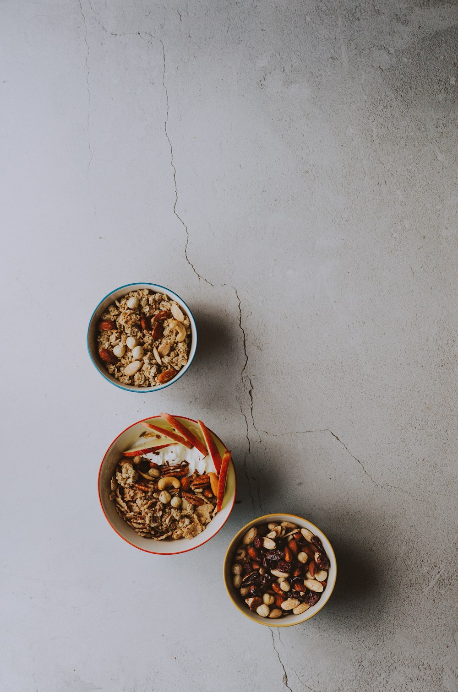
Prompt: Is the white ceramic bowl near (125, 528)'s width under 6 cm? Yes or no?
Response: No.

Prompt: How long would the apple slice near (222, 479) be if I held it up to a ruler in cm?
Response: 6.8 cm.

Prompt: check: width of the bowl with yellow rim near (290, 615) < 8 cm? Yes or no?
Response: No.

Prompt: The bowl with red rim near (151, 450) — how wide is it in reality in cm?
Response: 15.3 cm.

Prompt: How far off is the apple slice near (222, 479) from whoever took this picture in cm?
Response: 61.2 cm.

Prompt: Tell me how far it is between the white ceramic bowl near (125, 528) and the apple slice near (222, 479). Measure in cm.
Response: 12.6 cm.

